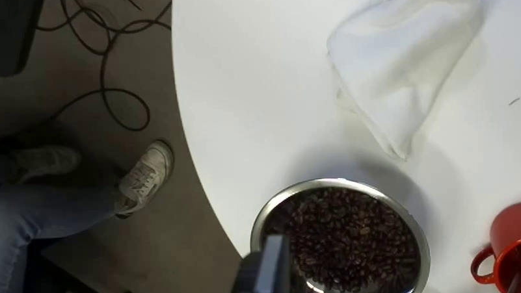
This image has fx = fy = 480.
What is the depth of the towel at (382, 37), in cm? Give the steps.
Actual size ≈ 11.7 cm
Edge pixels: (346, 18), (448, 73)
Size in pixels = √((448 - 346)² + (73 - 18)²) = 116 px
Depth = focal length × actual size / size in pixels = 480 × 11.7 / 116 = 48.4 cm
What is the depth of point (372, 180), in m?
0.570
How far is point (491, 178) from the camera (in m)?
0.545
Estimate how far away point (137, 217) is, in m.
1.692
